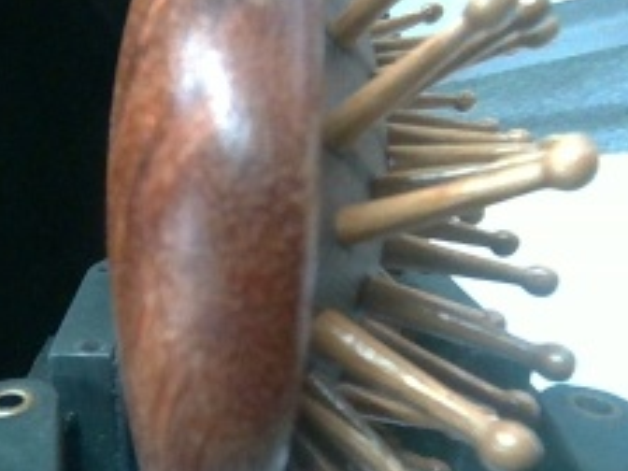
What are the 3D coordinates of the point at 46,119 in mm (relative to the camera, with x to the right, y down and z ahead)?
(-548, -241, 1187)

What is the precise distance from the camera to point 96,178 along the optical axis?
1.281 metres

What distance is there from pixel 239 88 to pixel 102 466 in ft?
0.179

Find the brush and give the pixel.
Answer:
(214,217)

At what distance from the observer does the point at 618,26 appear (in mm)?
1703

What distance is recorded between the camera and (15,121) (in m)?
1.138

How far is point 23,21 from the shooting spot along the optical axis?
3.734ft

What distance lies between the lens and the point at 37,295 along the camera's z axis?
3.945 feet

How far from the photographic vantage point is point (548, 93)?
1.655 meters

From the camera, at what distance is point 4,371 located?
45.68 inches

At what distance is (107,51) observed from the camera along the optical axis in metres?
1.284

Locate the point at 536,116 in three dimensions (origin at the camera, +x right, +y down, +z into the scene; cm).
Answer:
(52.6, -28.6, 161.7)

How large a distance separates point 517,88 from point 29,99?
4.049 feet
